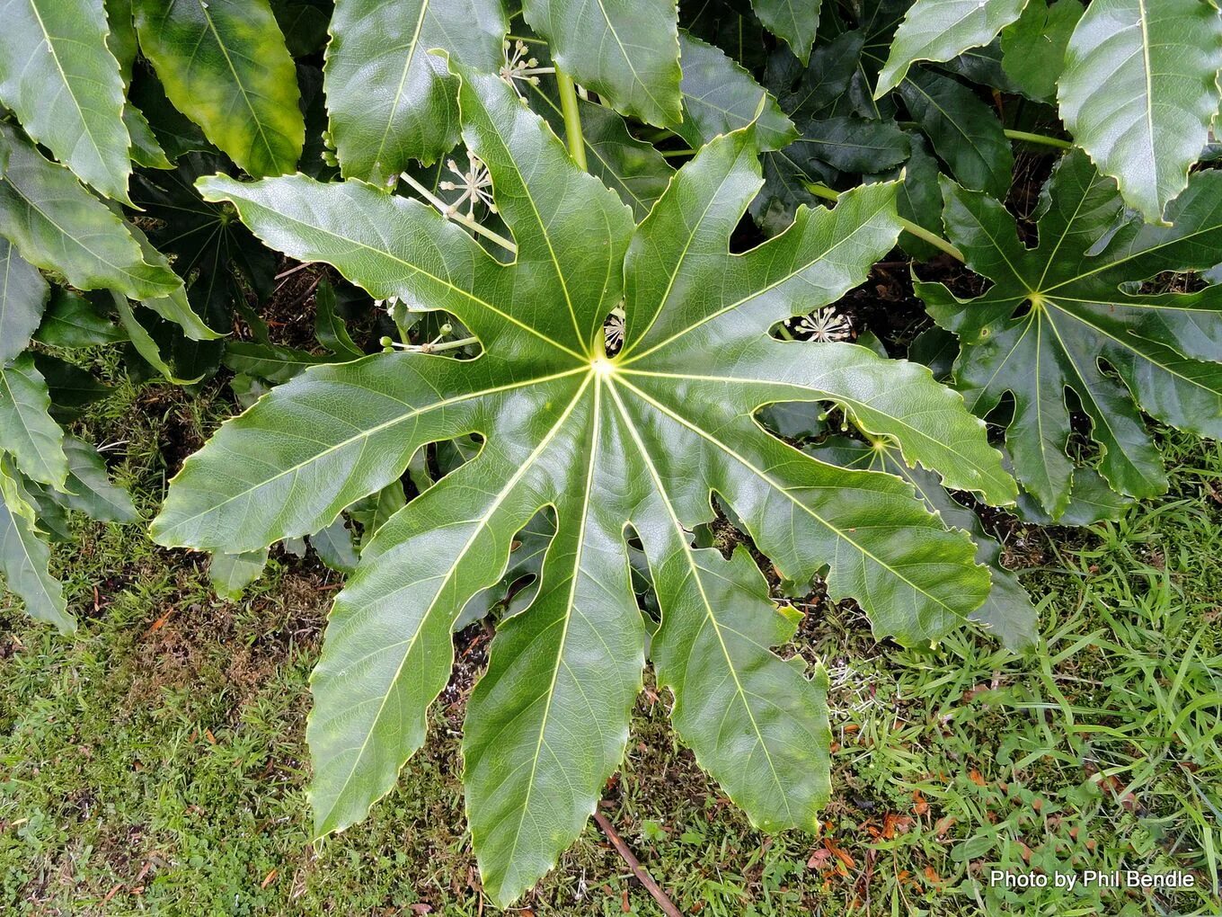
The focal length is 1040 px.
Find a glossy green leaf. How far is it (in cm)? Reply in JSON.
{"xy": [936, 496], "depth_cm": 51.4}
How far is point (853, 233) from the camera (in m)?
0.36
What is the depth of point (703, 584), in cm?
37.1
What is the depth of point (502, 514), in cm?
36.8
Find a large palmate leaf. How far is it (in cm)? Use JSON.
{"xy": [587, 478], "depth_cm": 38.4}
